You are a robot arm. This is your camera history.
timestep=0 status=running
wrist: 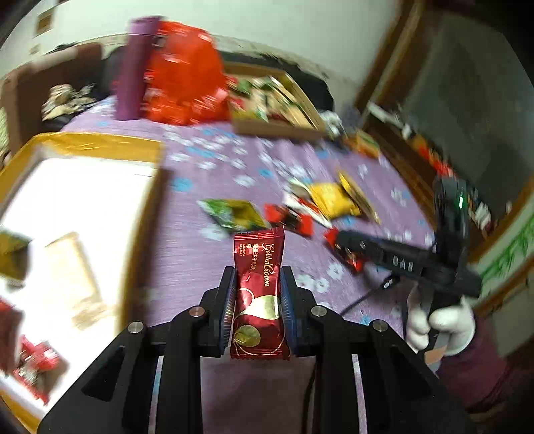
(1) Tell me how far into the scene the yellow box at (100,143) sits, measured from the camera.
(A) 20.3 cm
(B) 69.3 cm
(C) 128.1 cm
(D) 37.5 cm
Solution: (A)
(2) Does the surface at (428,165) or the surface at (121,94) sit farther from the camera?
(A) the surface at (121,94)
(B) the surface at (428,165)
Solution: (B)
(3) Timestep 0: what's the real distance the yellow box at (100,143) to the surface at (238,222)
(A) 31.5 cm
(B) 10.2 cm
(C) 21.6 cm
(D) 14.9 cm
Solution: (C)
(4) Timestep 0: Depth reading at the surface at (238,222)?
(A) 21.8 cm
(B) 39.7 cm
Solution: (A)
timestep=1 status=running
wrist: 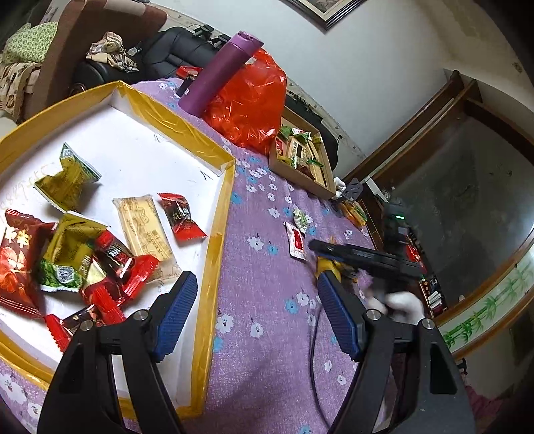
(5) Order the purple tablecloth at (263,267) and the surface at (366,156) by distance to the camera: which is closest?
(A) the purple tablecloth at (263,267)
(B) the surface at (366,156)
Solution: (A)
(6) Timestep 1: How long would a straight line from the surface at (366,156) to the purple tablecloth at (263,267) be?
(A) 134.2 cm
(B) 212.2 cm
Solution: (B)
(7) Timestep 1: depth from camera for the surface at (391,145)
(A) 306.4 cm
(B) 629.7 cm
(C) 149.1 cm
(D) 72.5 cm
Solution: (C)
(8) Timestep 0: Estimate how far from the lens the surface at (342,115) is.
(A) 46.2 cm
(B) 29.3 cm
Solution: (A)
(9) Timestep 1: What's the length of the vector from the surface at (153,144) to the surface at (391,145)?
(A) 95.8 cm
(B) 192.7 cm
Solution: (B)
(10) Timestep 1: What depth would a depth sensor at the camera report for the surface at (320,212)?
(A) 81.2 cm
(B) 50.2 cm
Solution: (B)
